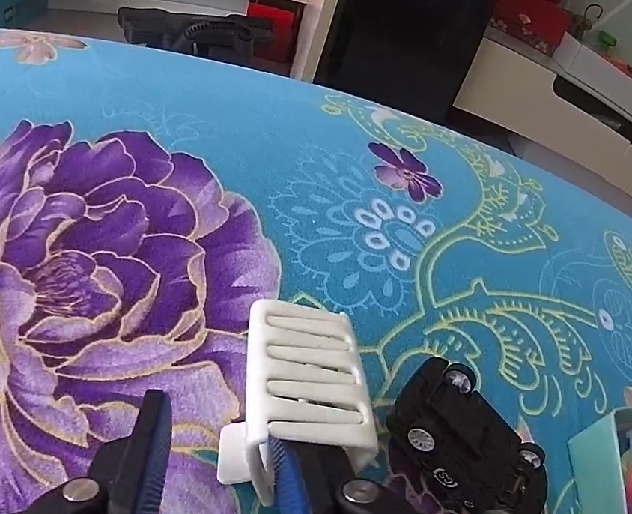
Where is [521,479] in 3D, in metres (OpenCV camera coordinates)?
(0.079, 0.077, 0.142)

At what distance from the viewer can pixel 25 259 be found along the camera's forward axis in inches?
5.95

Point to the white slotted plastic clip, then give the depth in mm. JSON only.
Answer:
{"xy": [308, 373], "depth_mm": 117}

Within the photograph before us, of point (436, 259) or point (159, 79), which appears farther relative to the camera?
point (159, 79)

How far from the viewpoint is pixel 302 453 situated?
3.61 inches

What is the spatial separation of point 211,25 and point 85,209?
2.710 feet

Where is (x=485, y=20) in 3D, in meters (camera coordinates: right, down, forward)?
(0.459, -0.591, 1.009)

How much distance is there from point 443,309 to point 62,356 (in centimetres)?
15.9

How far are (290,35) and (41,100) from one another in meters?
1.121

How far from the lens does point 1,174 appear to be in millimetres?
173

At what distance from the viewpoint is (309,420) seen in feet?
0.340

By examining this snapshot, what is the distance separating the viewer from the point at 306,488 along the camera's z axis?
0.079 m

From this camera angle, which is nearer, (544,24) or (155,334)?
(155,334)

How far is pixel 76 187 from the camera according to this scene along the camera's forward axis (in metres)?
0.183

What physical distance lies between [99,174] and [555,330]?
0.244 m

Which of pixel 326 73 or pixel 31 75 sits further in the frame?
pixel 326 73

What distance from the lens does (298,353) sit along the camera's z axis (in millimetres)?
122

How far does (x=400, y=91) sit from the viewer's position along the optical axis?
1.166m
